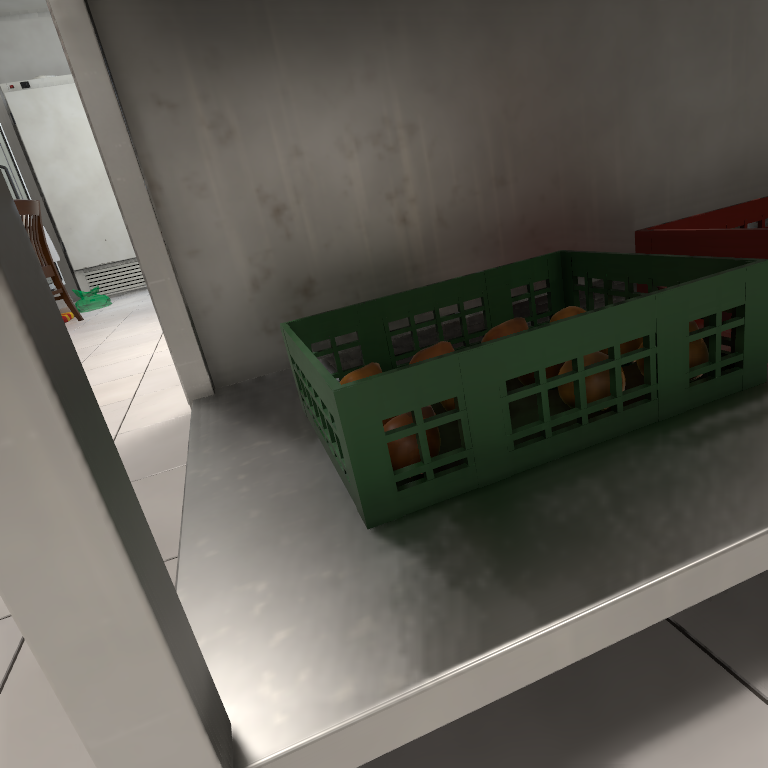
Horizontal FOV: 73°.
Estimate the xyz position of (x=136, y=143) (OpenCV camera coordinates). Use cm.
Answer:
(-34.2, -33.2, 72.1)

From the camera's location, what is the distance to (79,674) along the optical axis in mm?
184

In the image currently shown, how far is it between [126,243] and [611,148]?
5608 millimetres

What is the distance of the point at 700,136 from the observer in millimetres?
1001

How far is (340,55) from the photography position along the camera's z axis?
2.530 ft

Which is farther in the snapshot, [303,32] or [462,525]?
[303,32]

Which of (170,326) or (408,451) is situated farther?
(170,326)

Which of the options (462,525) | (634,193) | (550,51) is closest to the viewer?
(462,525)

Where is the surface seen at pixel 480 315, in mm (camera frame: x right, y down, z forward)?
(166, -118, 897)

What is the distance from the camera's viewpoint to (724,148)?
1025 millimetres

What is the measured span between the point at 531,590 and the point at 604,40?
96.7cm

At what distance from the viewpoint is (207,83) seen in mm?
729

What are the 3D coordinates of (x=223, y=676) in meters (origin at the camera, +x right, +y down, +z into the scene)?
(-0.086, 0.157, 0.281)

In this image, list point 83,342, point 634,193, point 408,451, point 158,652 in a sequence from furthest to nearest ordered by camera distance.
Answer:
point 83,342, point 634,193, point 408,451, point 158,652

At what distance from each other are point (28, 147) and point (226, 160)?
18.591 feet

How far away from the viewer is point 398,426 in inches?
16.18

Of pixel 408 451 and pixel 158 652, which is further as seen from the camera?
pixel 408 451

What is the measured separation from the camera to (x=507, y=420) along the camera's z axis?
39.4 cm

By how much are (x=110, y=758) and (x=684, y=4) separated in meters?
1.255

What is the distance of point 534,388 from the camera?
15.48 inches

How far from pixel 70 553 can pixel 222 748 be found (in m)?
0.118

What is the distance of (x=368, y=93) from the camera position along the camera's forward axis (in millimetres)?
797

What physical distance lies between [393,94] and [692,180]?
62.8 cm
